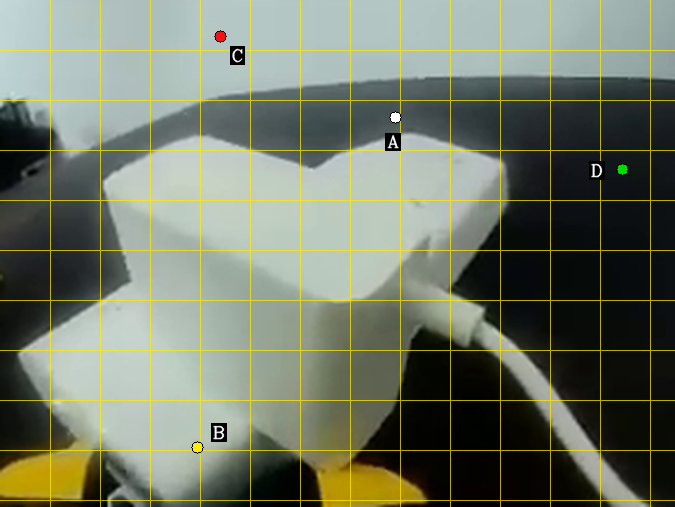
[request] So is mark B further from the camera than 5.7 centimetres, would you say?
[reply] yep
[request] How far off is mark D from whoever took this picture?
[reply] 24.8 centimetres
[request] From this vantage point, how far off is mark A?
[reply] 41.7 centimetres
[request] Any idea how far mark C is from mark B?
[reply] 71.7 centimetres
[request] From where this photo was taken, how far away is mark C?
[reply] 69.6 centimetres
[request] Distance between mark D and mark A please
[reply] 21.6 centimetres
